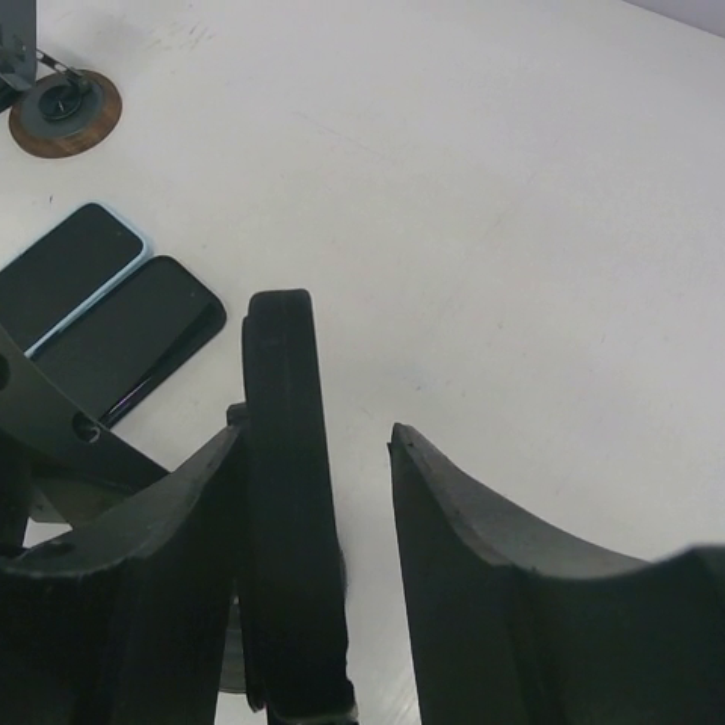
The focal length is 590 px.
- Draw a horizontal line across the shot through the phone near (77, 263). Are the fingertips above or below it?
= Below
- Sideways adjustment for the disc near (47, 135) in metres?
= left 0.219
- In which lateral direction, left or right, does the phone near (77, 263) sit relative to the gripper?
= left
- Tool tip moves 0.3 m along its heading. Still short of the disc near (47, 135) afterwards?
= Yep
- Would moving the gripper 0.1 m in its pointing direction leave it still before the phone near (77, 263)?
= Yep
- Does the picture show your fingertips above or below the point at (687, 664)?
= Above
